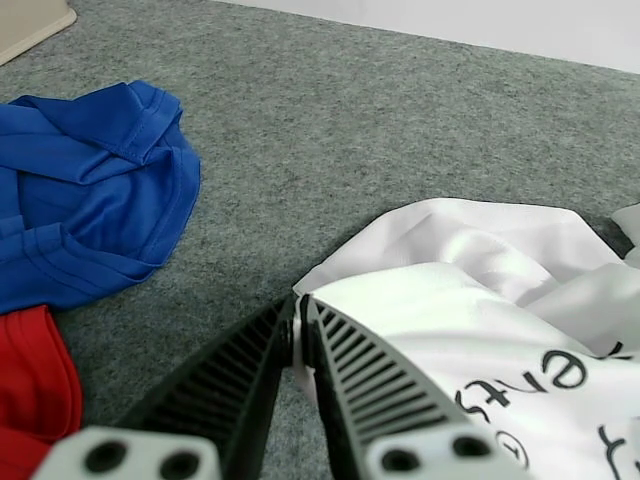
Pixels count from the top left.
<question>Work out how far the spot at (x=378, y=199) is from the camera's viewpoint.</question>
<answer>about 28.2 centimeters</answer>
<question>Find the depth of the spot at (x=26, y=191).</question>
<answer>about 26.6 centimeters</answer>
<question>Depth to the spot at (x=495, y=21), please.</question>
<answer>about 38.9 centimeters</answer>
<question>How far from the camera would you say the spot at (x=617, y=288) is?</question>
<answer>about 19.8 centimeters</answer>
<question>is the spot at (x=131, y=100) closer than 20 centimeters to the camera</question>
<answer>nope</answer>
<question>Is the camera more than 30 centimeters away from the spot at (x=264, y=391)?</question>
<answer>nope</answer>
